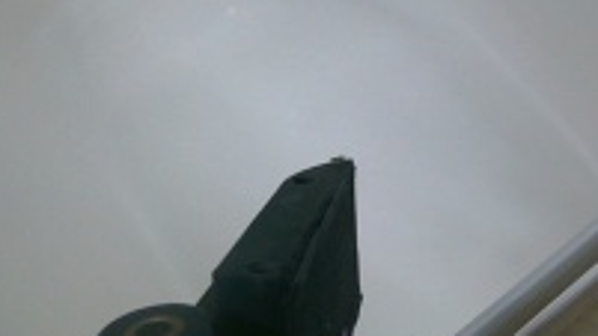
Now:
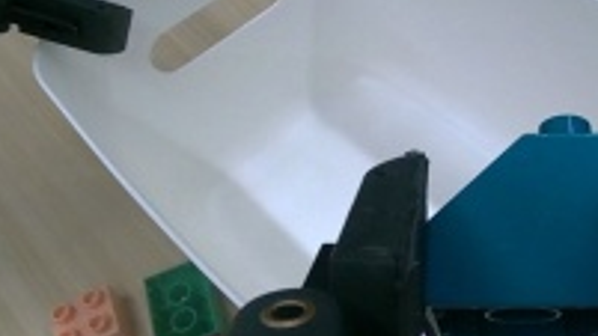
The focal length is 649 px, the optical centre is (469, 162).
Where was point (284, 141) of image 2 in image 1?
[18, 84]
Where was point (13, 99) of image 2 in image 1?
out of view
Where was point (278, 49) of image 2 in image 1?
out of view
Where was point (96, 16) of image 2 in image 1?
moved
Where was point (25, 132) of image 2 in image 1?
out of view
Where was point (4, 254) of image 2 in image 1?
out of view
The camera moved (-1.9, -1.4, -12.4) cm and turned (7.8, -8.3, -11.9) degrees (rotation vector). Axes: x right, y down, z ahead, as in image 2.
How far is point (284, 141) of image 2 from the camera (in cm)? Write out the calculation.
Match in image 1: (18, 84)
Lens distortion: small
With the camera's turn undone = (18, 84) rotated by (-7.8, 8.3, 11.9) degrees = (164, 102)
Parallax in x = 164 - 284 = -120 px
Pixels from centre = 164 - 469 = -305 px
Depth = (focal length × move right - pixels from centre × move ahead) / parallax = (649 × (-1.9) - (-305) × (-12.4)) / (-120) = (-1233.1 - 3782) / (-120) = -5015.1 / (-120) = 41.8 cm
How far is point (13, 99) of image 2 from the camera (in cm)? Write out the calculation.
Match in image 1: out of view, so can't triangulate
Depth ≈ 45.8 cm
